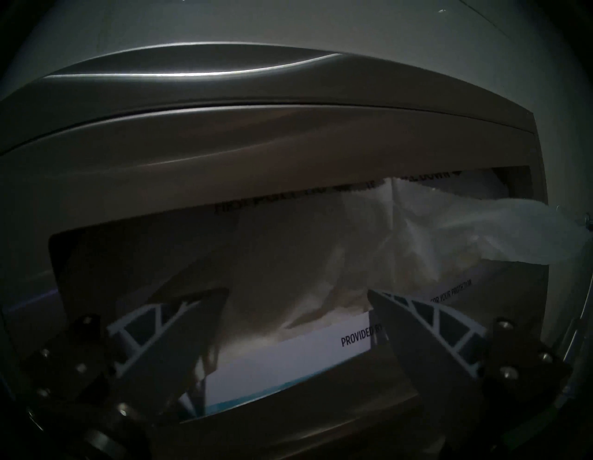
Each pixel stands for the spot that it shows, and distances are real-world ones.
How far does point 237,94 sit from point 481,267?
18.7 cm

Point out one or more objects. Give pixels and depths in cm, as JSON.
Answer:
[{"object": "white card", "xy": [289, 362], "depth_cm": 10.2}]

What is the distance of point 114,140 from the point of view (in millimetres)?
61

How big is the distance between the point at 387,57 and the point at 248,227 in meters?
0.12

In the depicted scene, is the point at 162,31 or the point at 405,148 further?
the point at 405,148

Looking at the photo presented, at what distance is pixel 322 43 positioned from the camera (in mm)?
93

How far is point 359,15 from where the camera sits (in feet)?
0.33

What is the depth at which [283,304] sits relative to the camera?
0.340 feet

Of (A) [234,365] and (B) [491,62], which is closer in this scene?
(A) [234,365]

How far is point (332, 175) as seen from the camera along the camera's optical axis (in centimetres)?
8.9

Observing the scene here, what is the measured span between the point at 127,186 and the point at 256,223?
0.163 ft

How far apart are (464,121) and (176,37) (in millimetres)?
157

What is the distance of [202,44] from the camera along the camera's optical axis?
70mm

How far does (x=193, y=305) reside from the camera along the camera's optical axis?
8.4cm

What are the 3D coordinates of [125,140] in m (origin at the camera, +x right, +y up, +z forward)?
(-0.054, 0.029, 0.063)

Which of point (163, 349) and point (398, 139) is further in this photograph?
point (398, 139)

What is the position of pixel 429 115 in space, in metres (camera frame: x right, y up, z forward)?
(0.070, 0.061, 0.108)

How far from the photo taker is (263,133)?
0.08m
